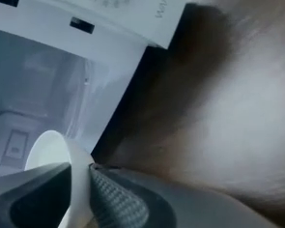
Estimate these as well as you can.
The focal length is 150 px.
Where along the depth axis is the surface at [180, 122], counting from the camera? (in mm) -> 144 mm, roughly.
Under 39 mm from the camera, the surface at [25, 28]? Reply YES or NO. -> NO
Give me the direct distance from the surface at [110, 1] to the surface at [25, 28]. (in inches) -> ~3.3 in
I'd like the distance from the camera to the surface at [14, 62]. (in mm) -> I'd estimate 272 mm.
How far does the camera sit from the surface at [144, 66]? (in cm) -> Maybe 19.2 cm.
